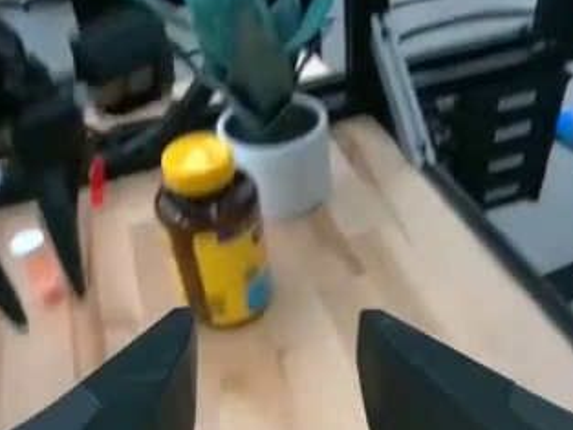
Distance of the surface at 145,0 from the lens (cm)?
43.1 centimeters
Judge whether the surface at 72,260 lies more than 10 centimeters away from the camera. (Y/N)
Y
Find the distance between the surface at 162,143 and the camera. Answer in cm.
59.7 centimeters
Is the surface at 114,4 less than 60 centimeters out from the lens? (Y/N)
N
